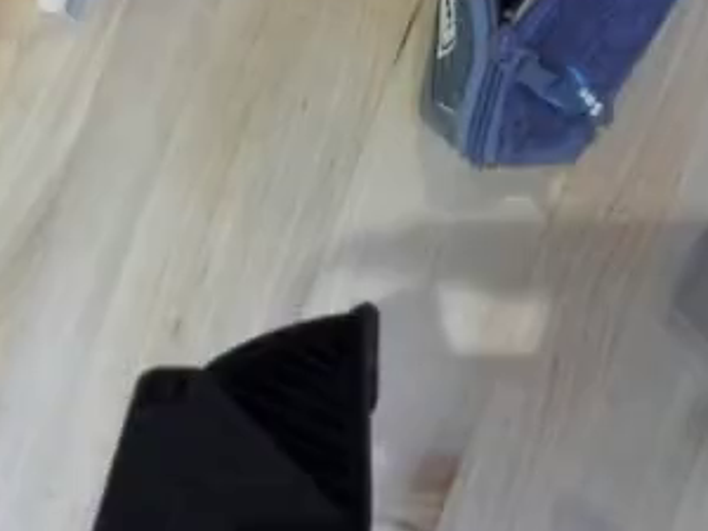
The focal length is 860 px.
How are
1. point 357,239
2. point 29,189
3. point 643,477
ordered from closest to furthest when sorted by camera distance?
point 643,477 → point 357,239 → point 29,189

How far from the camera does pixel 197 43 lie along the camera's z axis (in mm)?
418

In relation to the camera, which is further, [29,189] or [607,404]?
[29,189]

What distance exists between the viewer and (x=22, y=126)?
1.421 feet

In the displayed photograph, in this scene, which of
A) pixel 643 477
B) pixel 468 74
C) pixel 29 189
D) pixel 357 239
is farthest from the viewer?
pixel 29 189

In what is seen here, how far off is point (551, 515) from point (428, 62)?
0.685 feet

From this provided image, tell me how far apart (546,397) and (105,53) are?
0.877 ft

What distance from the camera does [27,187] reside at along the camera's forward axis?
43.0 cm

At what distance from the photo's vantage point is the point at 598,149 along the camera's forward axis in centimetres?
37.6

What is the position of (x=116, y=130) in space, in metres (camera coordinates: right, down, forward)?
(-0.115, -0.065, 0.423)

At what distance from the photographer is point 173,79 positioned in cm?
41.9

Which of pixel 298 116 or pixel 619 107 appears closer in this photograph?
pixel 619 107

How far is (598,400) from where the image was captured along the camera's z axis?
14.43 inches

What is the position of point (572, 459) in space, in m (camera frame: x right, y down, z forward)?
(0.094, 0.084, 0.367)

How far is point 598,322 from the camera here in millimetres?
369

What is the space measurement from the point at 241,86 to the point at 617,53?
172 mm

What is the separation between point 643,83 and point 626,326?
10.7cm

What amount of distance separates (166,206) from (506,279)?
165 millimetres

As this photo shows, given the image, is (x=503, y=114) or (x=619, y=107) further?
(x=619, y=107)

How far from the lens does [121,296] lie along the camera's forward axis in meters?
0.415

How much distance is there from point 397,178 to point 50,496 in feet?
0.738

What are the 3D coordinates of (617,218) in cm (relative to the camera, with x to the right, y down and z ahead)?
(11.5, -2.0, 37.1)

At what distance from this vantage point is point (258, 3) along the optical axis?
0.413 metres
